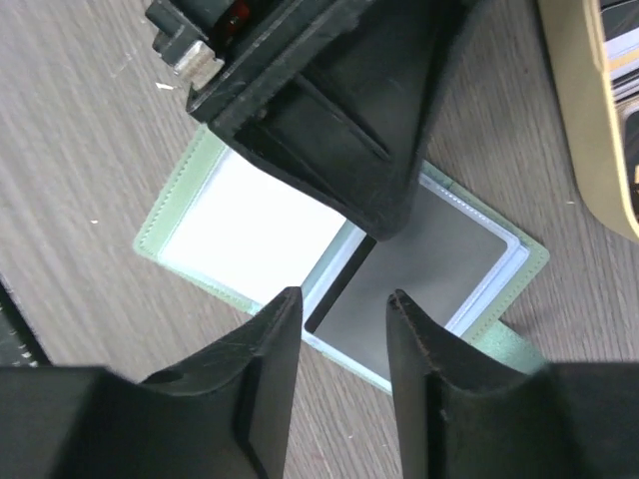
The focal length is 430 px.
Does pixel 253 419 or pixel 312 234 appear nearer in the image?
pixel 253 419

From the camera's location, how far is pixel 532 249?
0.192m

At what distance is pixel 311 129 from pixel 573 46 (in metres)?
0.098

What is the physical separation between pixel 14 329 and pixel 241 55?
214 millimetres

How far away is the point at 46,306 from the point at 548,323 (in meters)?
0.249

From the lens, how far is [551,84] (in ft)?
0.564

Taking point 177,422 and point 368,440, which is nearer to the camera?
point 177,422

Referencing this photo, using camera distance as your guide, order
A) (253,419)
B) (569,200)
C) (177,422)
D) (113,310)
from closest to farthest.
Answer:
(177,422), (253,419), (569,200), (113,310)

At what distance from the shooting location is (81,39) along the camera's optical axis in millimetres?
185

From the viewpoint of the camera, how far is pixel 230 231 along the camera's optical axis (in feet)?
0.644

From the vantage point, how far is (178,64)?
0.288 feet

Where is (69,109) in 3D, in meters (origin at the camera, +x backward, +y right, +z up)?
(-0.194, -0.107, 0.056)

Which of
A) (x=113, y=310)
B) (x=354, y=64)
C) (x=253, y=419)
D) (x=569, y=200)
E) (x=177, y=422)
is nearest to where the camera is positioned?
(x=177, y=422)

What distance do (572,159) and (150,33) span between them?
0.607 ft

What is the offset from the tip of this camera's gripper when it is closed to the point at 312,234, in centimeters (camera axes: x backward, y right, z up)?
(-4.2, -1.1, 2.2)

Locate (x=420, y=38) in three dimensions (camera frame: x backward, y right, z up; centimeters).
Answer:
(-10.8, 2.6, 5.1)

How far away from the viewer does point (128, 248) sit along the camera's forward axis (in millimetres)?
210

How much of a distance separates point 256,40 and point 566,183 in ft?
0.507

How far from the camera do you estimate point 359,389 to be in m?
0.222

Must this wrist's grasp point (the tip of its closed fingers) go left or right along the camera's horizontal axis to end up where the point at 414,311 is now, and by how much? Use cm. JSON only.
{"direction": "right", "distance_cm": 1.8}

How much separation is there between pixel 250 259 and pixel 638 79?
16.6 cm

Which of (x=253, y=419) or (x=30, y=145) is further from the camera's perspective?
(x=30, y=145)

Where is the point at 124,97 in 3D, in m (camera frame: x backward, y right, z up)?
(-0.190, -0.083, 0.061)

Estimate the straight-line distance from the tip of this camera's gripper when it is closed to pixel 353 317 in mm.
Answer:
57

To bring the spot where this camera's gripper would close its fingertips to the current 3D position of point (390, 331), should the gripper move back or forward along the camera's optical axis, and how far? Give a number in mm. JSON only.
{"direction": "back", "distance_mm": 21}

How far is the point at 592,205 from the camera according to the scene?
0.562ft

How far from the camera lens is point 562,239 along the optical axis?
0.623ft
